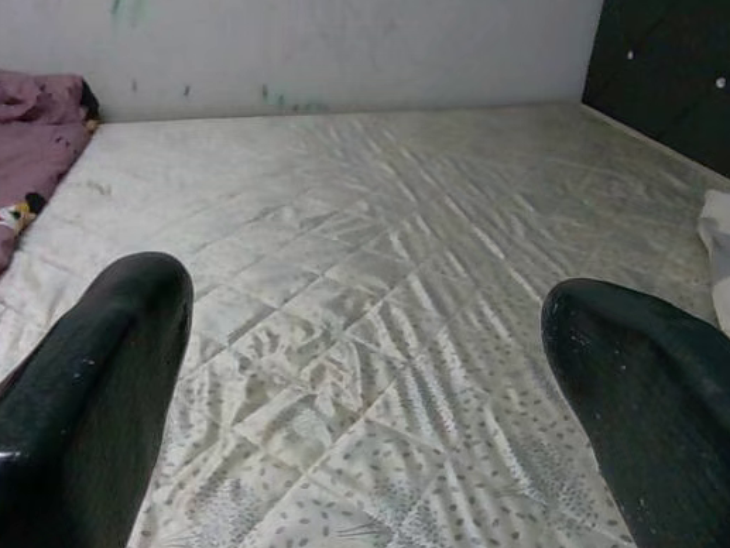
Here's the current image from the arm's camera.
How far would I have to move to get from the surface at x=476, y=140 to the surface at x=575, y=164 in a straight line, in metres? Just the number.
0.210
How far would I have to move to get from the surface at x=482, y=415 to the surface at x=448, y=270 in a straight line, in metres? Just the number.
0.270
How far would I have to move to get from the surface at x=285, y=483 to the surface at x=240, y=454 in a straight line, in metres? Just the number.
0.054
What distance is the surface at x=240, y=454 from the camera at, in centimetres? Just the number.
53.1
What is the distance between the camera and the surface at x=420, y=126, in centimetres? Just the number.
131.3
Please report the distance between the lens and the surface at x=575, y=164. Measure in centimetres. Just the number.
116.1
